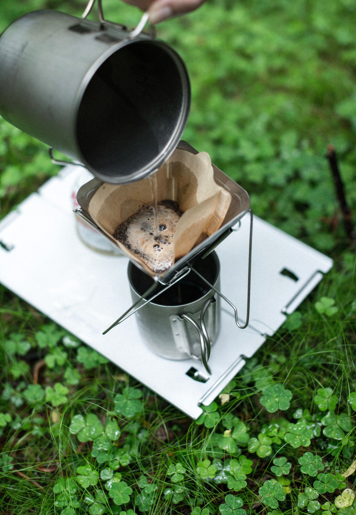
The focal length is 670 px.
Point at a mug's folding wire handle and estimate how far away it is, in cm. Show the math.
Location: (202, 335)
Edges: (208, 298), (208, 373)
Span in pixels = 373 - 298 = 75 px
Actual span ≈ 5.5 cm
Distance = focal length · actual span / span in pixels = 670 · 5.5 / 75 = 49.1 cm
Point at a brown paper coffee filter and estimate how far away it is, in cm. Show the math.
Location: (171, 186)
Edges: (90, 214), (227, 192)
Span in pixels = √((227 - 90)² + (214 - 192)²) = 139 px
Actual span ≈ 10.8 cm
Distance = focal length · actual span / span in pixels = 670 · 10.8 / 139 = 52.1 cm
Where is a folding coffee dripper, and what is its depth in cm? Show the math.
Location: (186, 260)
Edges: (98, 179), (239, 328)
Span in pixels = √((239 - 98)² + (328 - 179)²) = 205 px
Actual span ≈ 15.5 cm
Distance = focal length · actual span / span in pixels = 670 · 15.5 / 205 = 50.7 cm
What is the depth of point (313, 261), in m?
0.620
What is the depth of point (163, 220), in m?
0.550
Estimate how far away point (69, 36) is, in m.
0.448
